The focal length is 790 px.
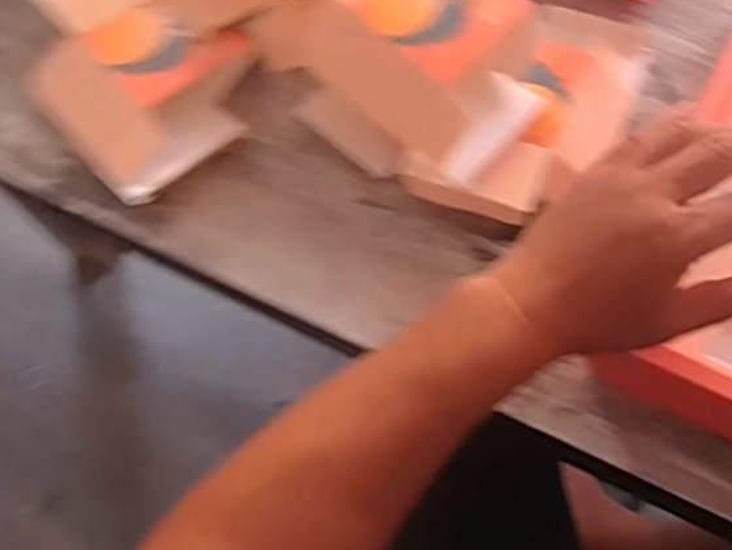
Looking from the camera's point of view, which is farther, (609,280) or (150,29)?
(150,29)

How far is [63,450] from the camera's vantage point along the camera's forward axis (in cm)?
124.9

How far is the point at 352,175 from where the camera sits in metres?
0.54

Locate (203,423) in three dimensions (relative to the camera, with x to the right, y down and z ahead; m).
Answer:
(-0.235, 0.222, 1.281)

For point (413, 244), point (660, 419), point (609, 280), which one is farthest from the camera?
point (413, 244)

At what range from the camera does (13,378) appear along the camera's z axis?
4.273 ft

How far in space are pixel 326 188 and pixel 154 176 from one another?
4.22 inches

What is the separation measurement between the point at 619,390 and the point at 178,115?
335 mm

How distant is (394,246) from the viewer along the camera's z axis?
1.695 ft

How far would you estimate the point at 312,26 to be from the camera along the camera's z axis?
0.51m

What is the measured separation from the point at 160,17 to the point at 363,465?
14.44 inches

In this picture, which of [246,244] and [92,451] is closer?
[246,244]

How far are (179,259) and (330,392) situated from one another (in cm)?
19.7

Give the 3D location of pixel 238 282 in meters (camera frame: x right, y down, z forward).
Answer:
(-0.076, 0.004, 0.525)

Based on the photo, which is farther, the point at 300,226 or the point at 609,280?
the point at 300,226

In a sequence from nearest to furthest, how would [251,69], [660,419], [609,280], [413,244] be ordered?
[609,280], [660,419], [413,244], [251,69]

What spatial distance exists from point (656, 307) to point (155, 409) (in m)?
1.05

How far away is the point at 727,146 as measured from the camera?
35.4 centimetres

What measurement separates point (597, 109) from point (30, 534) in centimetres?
103.4

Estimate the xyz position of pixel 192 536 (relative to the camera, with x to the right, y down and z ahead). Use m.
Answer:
(-0.069, 0.108, 0.354)

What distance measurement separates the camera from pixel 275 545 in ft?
1.17

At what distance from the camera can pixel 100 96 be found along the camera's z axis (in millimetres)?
556

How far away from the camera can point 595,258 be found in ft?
1.17
